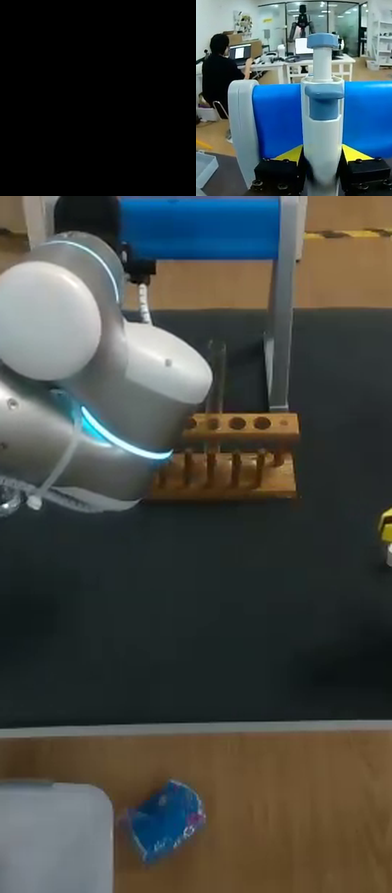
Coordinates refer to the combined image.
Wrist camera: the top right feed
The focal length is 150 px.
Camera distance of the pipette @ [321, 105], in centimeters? around 7.1 cm
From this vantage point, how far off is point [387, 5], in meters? around 3.144 m
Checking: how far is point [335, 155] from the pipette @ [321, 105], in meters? around 0.033 m
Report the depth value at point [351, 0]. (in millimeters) around 4339 mm
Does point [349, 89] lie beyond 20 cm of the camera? nope
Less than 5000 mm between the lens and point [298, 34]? yep
